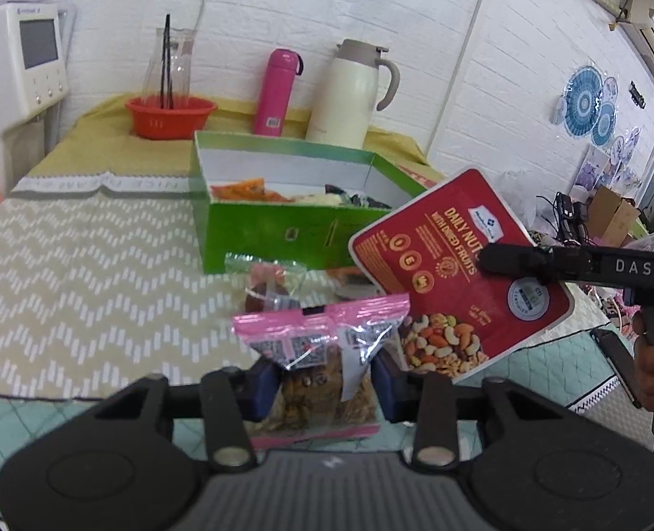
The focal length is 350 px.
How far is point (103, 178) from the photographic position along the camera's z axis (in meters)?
0.377

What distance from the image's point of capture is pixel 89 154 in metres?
0.433

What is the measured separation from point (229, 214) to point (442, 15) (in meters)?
0.840

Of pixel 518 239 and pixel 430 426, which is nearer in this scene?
pixel 430 426

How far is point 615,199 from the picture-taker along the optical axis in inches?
45.60

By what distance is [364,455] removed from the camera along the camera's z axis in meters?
0.060

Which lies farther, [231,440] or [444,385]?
[444,385]

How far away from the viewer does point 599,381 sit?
0.968ft

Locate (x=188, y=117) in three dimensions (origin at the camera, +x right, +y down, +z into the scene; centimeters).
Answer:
(-24.2, -25.9, 53.4)

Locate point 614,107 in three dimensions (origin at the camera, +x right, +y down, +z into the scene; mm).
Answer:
(1298, -732, 1044)

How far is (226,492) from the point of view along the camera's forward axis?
48 millimetres

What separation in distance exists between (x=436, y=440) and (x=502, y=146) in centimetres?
118.5

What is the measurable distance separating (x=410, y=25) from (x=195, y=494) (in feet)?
3.095

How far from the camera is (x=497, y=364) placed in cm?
28.5

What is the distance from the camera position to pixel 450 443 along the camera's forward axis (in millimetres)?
63

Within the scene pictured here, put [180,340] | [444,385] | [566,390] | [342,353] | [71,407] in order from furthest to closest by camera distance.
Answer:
[566,390]
[180,340]
[71,407]
[342,353]
[444,385]

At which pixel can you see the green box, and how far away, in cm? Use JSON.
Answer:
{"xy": [278, 222], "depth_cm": 28.4}
